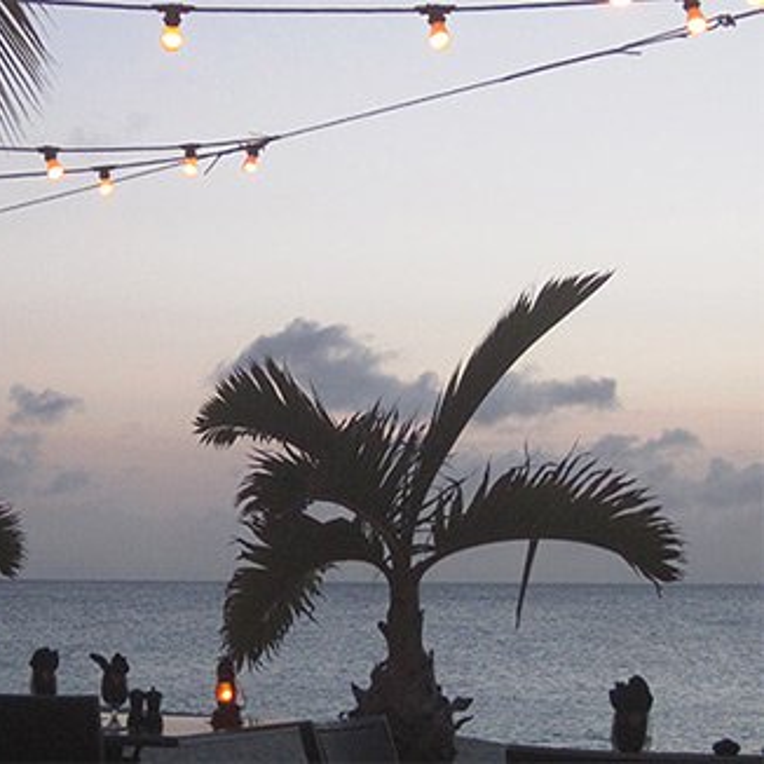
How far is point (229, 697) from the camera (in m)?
6.188
